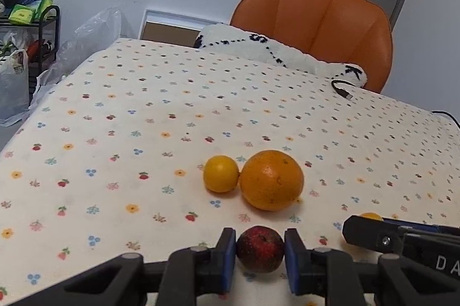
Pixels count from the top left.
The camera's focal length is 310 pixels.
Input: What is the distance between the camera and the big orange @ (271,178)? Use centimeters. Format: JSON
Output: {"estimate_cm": 19}
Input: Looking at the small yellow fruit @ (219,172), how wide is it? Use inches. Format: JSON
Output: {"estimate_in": 1}
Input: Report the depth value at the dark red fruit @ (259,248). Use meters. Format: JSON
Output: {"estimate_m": 0.15}
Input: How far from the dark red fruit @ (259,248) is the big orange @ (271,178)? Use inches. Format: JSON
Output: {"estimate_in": 2}
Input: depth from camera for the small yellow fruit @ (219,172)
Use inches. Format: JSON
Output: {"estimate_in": 8}
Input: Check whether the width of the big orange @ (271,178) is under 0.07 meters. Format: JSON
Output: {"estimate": true}
